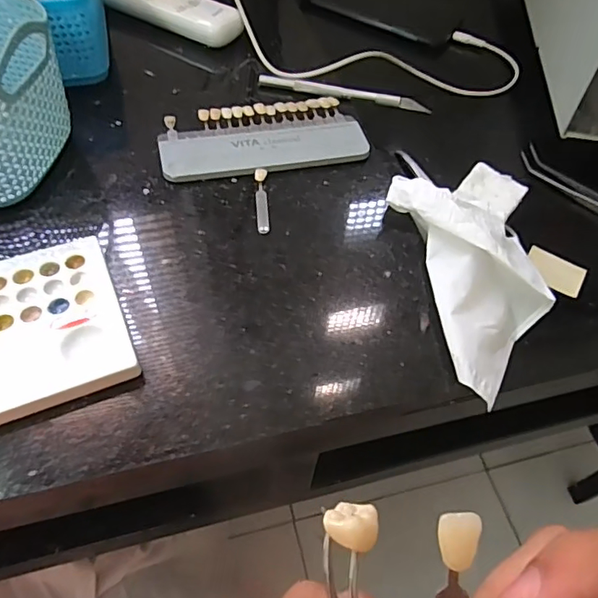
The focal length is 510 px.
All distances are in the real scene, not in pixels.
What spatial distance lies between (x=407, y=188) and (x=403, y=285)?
62 mm

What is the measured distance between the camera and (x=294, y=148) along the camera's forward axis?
373mm

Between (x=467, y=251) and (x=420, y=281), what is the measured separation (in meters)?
0.034

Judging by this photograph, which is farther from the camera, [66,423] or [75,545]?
[75,545]

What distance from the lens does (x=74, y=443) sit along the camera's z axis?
24.0 centimetres

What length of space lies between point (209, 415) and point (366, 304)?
0.363ft

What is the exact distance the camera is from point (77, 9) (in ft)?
1.226

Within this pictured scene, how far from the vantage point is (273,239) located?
0.325m

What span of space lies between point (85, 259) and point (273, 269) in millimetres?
108

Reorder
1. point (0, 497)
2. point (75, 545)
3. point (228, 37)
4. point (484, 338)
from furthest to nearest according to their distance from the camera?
point (228, 37) > point (75, 545) > point (484, 338) > point (0, 497)

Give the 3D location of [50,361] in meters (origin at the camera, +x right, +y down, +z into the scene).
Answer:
(-0.122, 0.031, 0.253)

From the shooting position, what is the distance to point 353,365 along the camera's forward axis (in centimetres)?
27.3

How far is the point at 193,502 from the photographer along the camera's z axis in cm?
35.5

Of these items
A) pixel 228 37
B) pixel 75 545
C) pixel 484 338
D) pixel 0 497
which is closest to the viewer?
pixel 0 497

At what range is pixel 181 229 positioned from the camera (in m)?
0.324

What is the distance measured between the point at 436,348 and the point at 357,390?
55 mm

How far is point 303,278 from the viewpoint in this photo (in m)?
0.308

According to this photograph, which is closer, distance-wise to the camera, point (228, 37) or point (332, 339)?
point (332, 339)

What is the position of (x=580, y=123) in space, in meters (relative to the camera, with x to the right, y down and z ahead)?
(0.219, -0.137, 0.393)

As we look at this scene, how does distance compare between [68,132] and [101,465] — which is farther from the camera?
[68,132]

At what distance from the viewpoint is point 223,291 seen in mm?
298

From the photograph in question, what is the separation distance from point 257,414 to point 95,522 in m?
0.166

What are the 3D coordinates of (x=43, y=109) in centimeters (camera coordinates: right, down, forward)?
(-15.9, -11.8, 32.2)
